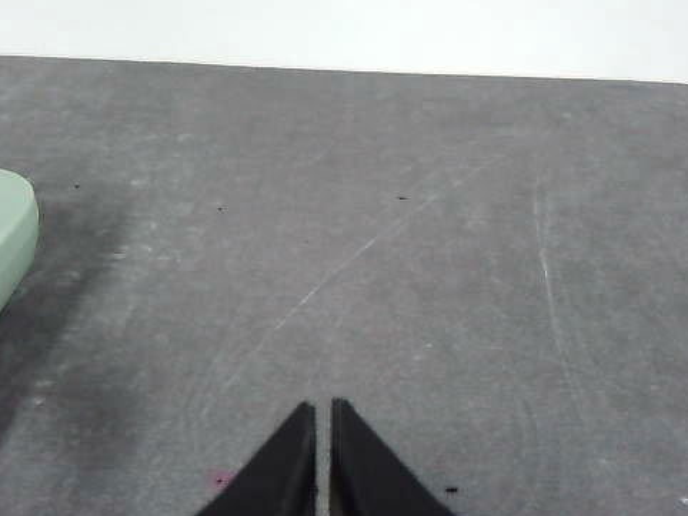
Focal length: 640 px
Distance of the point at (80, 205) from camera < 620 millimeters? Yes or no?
yes
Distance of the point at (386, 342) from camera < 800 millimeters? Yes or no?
yes
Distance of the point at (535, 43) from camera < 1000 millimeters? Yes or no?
yes
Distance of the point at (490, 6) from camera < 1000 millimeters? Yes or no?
yes
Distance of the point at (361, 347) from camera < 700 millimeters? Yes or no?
yes
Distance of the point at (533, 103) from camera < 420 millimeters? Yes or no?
no
